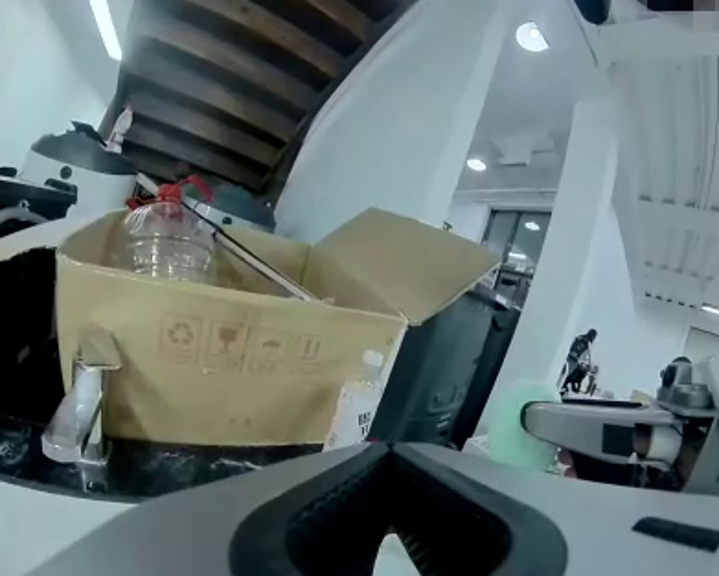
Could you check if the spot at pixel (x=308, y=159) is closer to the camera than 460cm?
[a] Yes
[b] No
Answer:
[a] Yes
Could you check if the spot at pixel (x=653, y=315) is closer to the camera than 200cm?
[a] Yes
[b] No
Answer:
[b] No
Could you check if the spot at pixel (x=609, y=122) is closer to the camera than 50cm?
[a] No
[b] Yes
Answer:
[a] No
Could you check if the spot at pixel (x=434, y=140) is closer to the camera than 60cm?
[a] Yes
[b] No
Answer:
[b] No
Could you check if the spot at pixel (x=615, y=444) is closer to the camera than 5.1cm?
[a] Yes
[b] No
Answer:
[b] No
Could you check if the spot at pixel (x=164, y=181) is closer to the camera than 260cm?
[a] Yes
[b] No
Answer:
[a] Yes
